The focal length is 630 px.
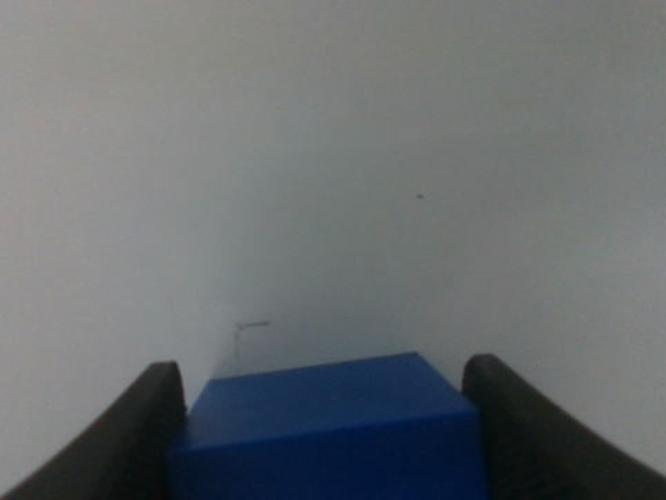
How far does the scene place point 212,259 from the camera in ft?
0.511

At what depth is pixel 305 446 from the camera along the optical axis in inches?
4.20

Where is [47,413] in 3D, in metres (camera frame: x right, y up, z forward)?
(-0.069, -0.040, 0.151)

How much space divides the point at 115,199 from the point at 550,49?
0.384 feet

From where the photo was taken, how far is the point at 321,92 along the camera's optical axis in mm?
160

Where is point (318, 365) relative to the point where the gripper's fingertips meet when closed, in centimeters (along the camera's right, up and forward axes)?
(-0.3, 0.3, 3.4)

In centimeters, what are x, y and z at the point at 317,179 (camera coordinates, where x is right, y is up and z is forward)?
(-0.4, 1.8, 15.9)

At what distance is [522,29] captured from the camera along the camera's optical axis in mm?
165

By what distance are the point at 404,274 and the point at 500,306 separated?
0.084 ft

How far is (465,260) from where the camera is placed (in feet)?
0.528

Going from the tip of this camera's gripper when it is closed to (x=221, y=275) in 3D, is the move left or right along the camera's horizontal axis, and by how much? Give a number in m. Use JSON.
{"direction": "left", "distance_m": 0.027}

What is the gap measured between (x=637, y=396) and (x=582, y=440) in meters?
0.091

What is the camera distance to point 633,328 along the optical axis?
0.165 meters

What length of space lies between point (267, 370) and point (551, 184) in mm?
86

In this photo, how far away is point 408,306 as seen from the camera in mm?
159

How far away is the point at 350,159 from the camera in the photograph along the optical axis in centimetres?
16.0

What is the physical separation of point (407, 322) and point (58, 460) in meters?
0.094

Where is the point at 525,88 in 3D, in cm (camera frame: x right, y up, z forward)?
(4.9, 4.2, 16.4)

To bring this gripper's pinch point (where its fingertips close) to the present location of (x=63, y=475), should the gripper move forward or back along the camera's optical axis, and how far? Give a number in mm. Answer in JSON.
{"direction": "back", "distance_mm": 39}

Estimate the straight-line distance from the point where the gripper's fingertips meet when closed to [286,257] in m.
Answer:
0.049

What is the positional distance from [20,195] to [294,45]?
0.078 metres

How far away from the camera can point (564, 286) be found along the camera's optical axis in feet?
0.535
